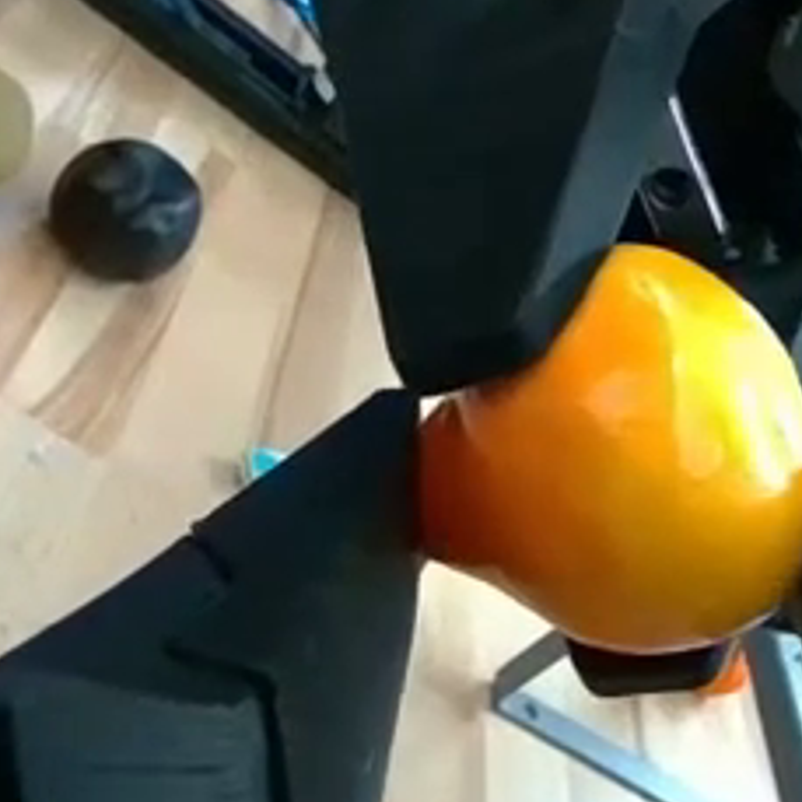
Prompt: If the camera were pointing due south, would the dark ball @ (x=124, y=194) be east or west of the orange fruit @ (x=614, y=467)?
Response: east

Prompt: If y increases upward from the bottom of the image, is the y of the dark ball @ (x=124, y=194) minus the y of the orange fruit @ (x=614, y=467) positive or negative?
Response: positive

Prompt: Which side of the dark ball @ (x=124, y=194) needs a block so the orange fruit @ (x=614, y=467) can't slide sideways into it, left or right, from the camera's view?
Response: right

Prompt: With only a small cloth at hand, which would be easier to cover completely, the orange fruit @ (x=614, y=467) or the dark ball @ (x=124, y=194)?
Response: the orange fruit

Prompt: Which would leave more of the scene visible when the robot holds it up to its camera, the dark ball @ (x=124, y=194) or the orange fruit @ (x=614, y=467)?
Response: the orange fruit

